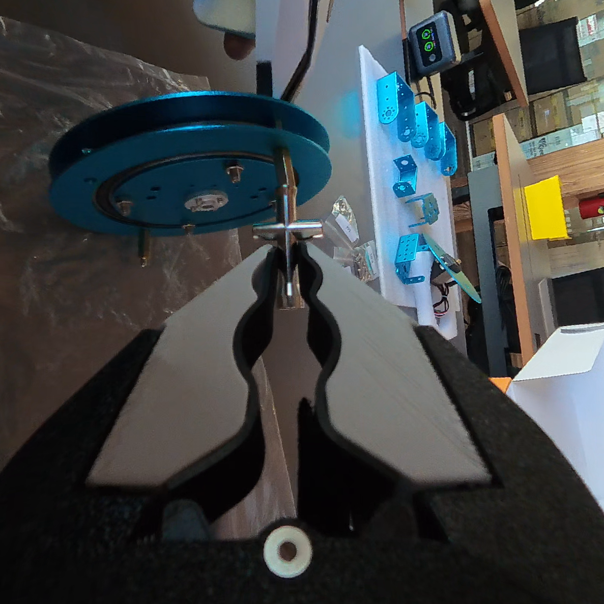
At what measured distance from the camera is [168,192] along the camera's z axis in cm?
16.5

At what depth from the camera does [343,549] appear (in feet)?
0.173

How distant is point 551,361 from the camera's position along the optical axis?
589 mm

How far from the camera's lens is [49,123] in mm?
191

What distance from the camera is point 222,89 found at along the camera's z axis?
11.39 inches

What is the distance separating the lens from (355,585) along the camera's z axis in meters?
0.050

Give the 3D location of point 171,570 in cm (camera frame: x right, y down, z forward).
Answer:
(-1.6, 3.3, 5.0)

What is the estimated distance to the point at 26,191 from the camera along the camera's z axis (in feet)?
0.591

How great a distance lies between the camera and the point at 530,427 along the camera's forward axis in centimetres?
7.4

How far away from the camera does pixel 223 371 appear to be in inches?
3.29
